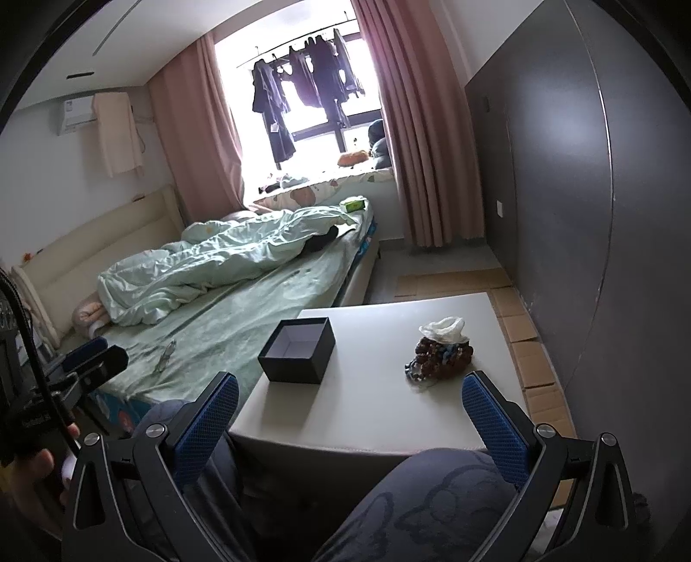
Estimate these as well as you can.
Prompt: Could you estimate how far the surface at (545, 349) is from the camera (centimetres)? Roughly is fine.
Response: 84 centimetres.

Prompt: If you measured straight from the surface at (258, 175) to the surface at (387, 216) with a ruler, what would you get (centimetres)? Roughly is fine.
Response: 158 centimetres.

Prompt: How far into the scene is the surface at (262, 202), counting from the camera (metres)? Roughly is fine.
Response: 2.12 metres.

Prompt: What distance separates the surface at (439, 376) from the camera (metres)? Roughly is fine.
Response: 0.37 metres.

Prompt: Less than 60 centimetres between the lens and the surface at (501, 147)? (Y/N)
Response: N.

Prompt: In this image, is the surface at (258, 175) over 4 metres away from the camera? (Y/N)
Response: N.

